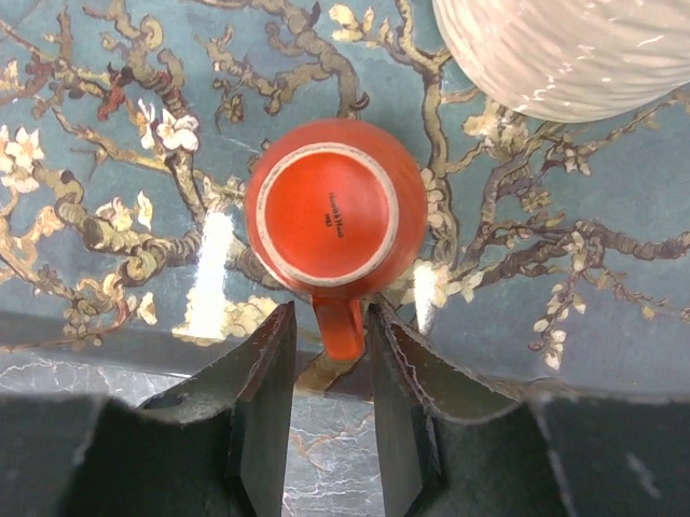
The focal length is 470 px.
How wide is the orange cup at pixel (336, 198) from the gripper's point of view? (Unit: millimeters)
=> 49 mm
